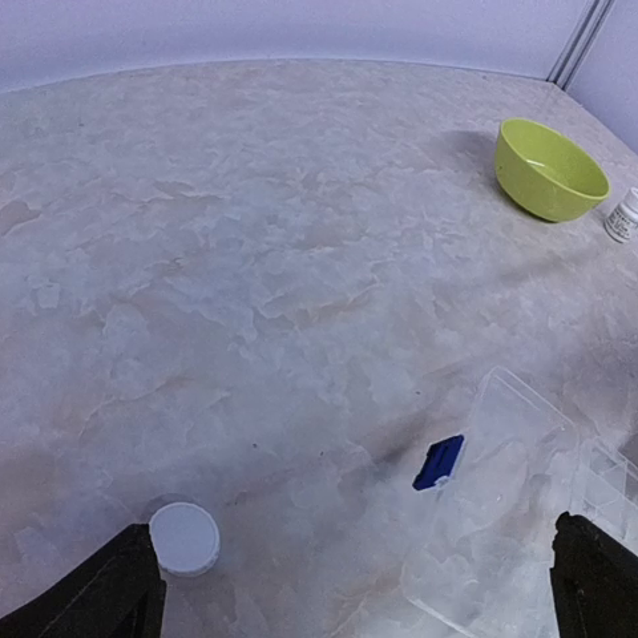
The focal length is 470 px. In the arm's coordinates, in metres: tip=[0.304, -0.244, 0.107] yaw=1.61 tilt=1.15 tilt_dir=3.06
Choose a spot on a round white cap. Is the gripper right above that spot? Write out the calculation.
Round white cap: at (184, 531)
Going straight down, the gripper lands at: (292, 592)
Offset right in the image: about -0.045 m
Offset up in the image: about 0.020 m
Image right, in the arm's axes = (cos(yaw), sin(yaw)) = (cos(1.61), sin(1.61)) = (-0.039, 0.999)
Image up, in the arm's axes = (-sin(yaw), cos(yaw)) = (-0.999, -0.039)
Move = offset right * image right + offset up * image up = -0.045 * (-0.039, 0.999) + 0.020 * (-0.999, -0.039) = (-0.018, -0.046) m
Target = tip + move = (0.304, -0.244) + (-0.018, -0.046) = (0.286, -0.290) m
Distance to move = sqrt((-0.018)^2 + (-0.046)^2) = 0.049 m
Lined up (within 0.02 m)? 0.049 >= 0.02, so no
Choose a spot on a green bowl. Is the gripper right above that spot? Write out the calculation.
Green bowl: at (532, 182)
Going straight down, the gripper lands at: (292, 592)
Offset right in the image: about 0.165 m
Offset up in the image: about 0.278 m
Image right, in the arm's axes = (cos(yaw), sin(yaw)) = (cos(1.61), sin(1.61)) = (-0.039, 0.999)
Image up, in the arm's axes = (-sin(yaw), cos(yaw)) = (-0.999, -0.039)
Move = offset right * image right + offset up * image up = 0.165 * (-0.039, 0.999) + 0.278 * (-0.999, -0.039) = (-0.284, 0.154) m
Target = tip + move = (0.304, -0.244) + (-0.284, 0.154) = (0.020, -0.090) m
Distance to move = sqrt((-0.284)^2 + 0.154^2) = 0.323 m
Lined up (within 0.02 m)? 0.323 >= 0.02, so no
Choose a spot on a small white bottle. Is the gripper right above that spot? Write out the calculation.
Small white bottle: at (624, 219)
Going straight down, the gripper lands at: (292, 592)
Offset right in the image: about 0.292 m
Offset up in the image: about 0.297 m
Image right, in the arm's axes = (cos(yaw), sin(yaw)) = (cos(1.61), sin(1.61)) = (-0.039, 0.999)
Image up, in the arm's axes = (-sin(yaw), cos(yaw)) = (-0.999, -0.039)
Move = offset right * image right + offset up * image up = 0.292 * (-0.039, 0.999) + 0.297 * (-0.999, -0.039) = (-0.308, 0.280) m
Target = tip + move = (0.304, -0.244) + (-0.308, 0.280) = (-0.004, 0.036) m
Distance to move = sqrt((-0.308)^2 + 0.280^2) = 0.416 m
Lined up (within 0.02 m)? 0.416 >= 0.02, so no
